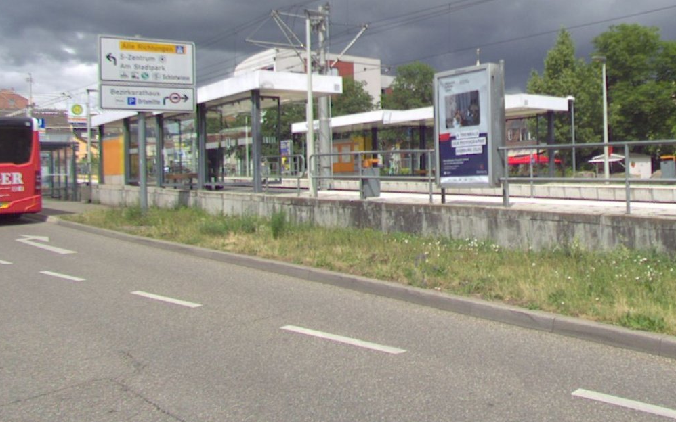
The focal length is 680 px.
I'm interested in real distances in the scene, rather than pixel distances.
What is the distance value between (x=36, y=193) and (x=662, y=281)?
61.0ft

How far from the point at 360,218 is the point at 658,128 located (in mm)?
53581

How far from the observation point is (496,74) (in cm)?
981

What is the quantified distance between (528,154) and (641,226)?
6.91 ft

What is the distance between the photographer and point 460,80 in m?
10.4

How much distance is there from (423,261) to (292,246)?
3118 millimetres

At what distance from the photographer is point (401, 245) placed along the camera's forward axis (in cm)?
1138

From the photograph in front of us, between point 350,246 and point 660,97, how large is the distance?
52.6 metres

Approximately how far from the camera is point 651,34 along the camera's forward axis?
53018 millimetres

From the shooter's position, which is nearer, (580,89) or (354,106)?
(580,89)

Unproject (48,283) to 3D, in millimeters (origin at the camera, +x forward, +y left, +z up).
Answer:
(10546, 4078, -985)

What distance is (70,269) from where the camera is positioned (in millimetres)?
12036

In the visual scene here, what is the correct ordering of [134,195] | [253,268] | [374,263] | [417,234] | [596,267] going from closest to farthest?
[596,267] < [374,263] < [253,268] < [417,234] < [134,195]

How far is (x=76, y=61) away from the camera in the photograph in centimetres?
1852

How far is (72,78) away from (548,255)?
14014 mm

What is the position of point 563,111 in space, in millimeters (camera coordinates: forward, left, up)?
(22036, -7652, 3266)

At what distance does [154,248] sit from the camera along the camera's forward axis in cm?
1364

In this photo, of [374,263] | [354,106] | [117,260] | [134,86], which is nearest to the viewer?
[374,263]

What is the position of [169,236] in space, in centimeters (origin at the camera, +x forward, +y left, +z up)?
(1426, 328, -47)

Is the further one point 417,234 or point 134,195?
point 134,195

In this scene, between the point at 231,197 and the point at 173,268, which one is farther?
the point at 231,197

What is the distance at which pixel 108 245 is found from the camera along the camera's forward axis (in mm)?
15715

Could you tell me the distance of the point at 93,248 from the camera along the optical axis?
15470mm
